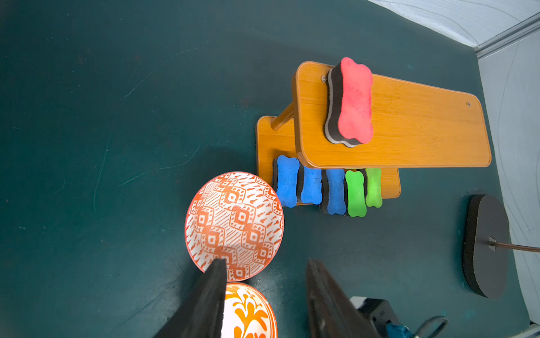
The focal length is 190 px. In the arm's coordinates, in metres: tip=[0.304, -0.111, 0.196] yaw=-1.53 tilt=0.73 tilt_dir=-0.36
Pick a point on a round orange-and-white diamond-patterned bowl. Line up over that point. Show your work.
Round orange-and-white diamond-patterned bowl: at (233, 225)
Going straight down, the gripper lands at: (225, 228)
Offset right in the image ≈ 0.011 m
Offset up in the image ≈ 0.003 m
Image right, in the arm's axes = (cos(yaw), sin(yaw)) = (cos(-1.53), sin(-1.53)) = (0.041, -0.999)
Image up, in the arm's axes = (-sin(yaw), cos(yaw)) = (0.999, 0.041)
Move = offset right × image right + offset up × image up = 0.011 × (0.041, -0.999) + 0.003 × (0.999, 0.041) = (0.003, -0.011) m
Goal = tip + move = (0.304, -0.111) + (0.003, -0.011) = (0.307, -0.122) m
Length of the move = √(0.003² + (-0.011)²) = 0.011 m
Lined up before moving (within 0.02 m)? 0.011 < 0.02, so yes
